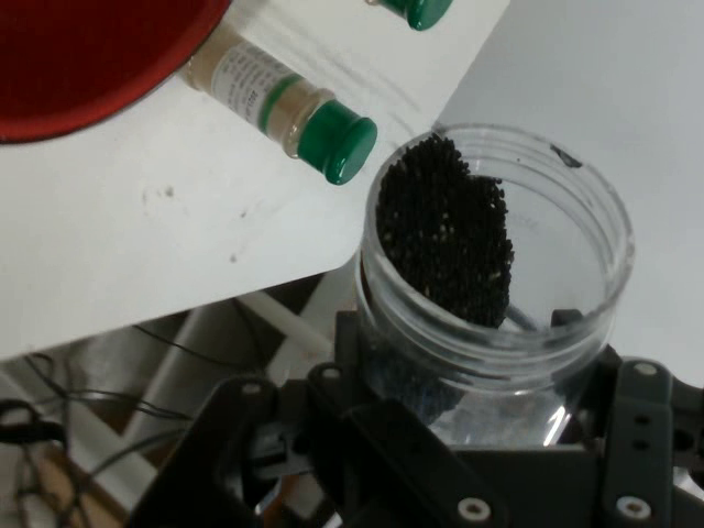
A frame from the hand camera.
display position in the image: Not found
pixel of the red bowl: <77, 54>
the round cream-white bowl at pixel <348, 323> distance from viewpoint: No round cream-white bowl in this image
